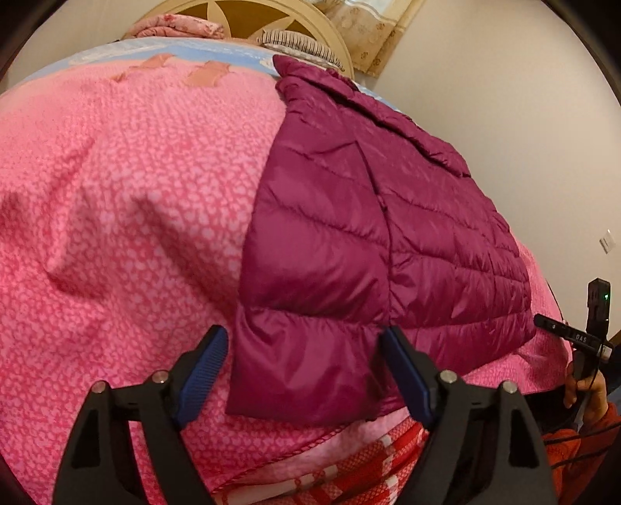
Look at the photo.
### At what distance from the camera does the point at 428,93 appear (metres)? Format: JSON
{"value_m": 1.429}

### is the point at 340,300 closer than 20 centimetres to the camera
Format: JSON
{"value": true}

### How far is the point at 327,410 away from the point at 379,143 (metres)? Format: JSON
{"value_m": 0.225}

